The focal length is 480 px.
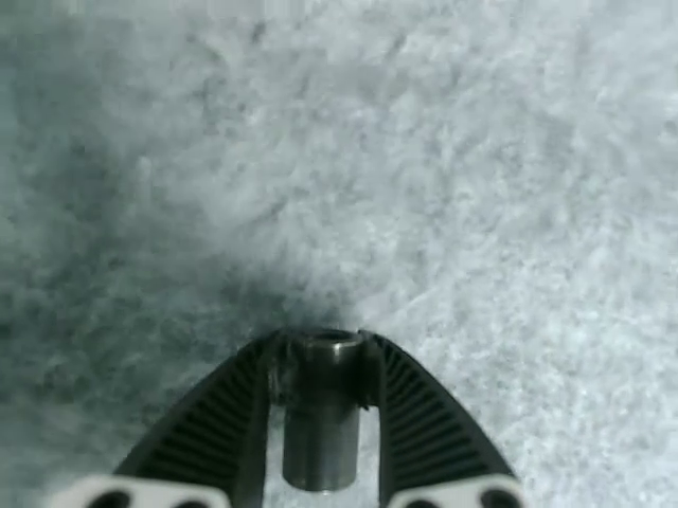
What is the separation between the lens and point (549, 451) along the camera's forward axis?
133mm

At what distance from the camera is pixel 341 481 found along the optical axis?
0.351 feet

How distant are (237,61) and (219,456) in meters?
0.097

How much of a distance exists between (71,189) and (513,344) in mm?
123

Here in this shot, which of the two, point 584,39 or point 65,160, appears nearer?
point 65,160

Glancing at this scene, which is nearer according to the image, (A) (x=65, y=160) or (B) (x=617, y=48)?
(A) (x=65, y=160)

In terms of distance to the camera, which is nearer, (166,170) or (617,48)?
(166,170)

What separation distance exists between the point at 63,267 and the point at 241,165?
5.2 centimetres

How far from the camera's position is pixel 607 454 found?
5.27 inches

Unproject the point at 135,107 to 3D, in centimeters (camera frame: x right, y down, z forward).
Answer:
(-5.5, -3.8, 12.3)

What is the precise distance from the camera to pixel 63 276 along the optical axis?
0.122 meters

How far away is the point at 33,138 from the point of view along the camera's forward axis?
121 millimetres

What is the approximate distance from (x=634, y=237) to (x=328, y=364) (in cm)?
9.4

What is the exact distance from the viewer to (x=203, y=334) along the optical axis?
0.126 m

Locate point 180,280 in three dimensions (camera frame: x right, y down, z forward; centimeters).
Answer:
(-4.4, 0.7, 12.4)

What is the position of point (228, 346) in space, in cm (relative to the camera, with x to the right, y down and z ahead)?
(-3.2, 2.4, 12.6)

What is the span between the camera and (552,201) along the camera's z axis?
0.435ft

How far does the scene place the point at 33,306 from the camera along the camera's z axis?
0.398 ft

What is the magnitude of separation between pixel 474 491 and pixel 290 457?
4.9 centimetres

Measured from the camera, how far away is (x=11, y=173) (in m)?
0.121

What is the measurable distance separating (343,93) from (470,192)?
0.044m
